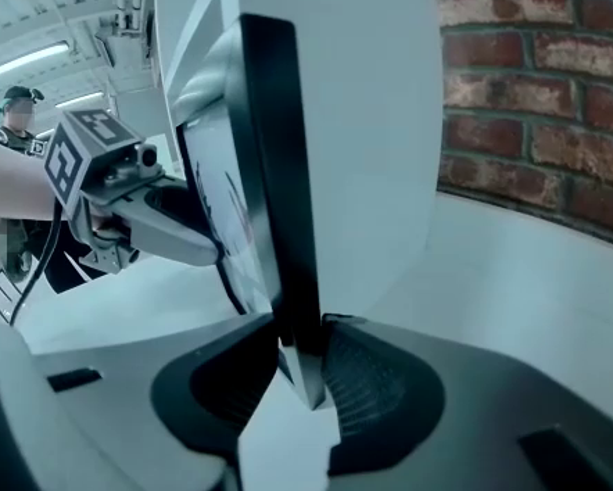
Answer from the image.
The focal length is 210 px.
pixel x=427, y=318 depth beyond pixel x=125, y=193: 36 millimeters
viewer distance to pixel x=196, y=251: 150 millimeters
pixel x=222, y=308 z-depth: 219 millimeters
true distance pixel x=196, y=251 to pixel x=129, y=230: 60 millimeters
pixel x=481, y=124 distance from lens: 204 millimeters
